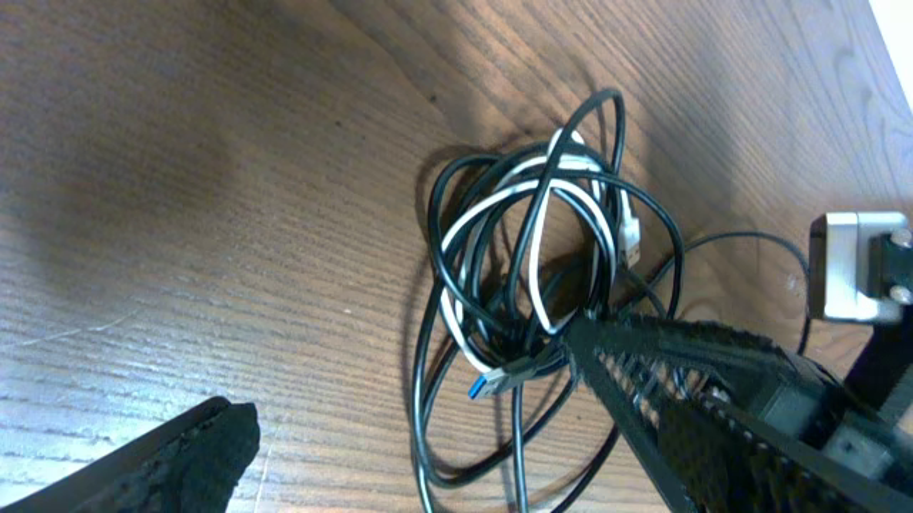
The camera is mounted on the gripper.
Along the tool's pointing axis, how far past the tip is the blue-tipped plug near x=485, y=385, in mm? In the pointing direction, the distance still to close between the jaws and the blue-tipped plug near x=485, y=385 is 90 mm.
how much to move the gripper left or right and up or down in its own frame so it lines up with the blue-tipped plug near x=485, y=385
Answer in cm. The in-plane displacement from the gripper axis to the blue-tipped plug near x=485, y=385 amounts to 1.2 cm to the right and 7.0 cm down.
